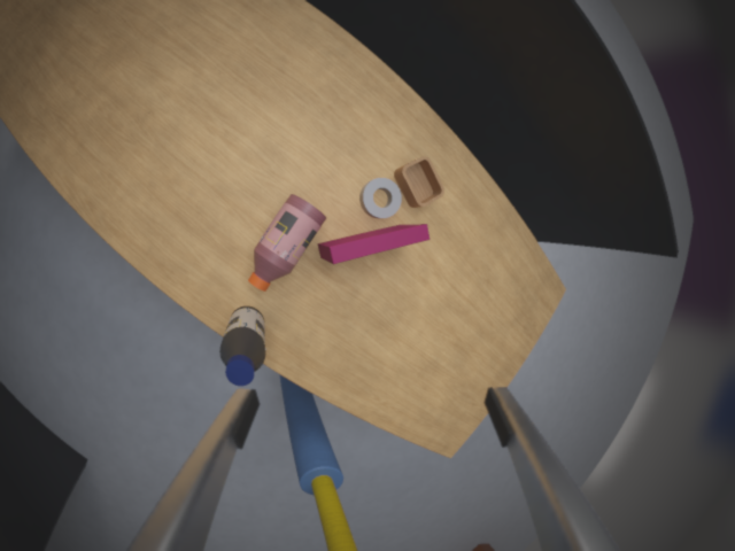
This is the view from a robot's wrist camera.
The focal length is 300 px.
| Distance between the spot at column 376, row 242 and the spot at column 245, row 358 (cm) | 21.1 |
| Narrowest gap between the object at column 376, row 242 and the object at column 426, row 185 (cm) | 3.6 |
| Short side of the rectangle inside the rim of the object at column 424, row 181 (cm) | 4.7 |
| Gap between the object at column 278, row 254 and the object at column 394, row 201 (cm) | 6.5 |
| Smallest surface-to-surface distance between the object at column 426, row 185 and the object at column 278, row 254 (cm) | 13.8 |
